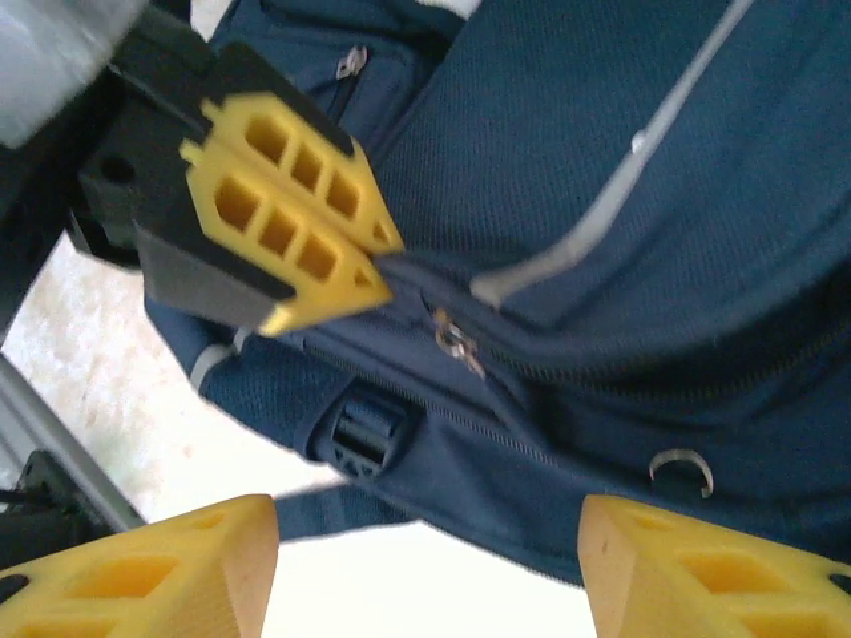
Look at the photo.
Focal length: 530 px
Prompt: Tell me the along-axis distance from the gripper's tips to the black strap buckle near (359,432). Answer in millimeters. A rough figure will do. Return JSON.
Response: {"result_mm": 109}

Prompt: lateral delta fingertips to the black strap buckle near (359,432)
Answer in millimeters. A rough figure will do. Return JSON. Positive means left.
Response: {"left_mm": 28}

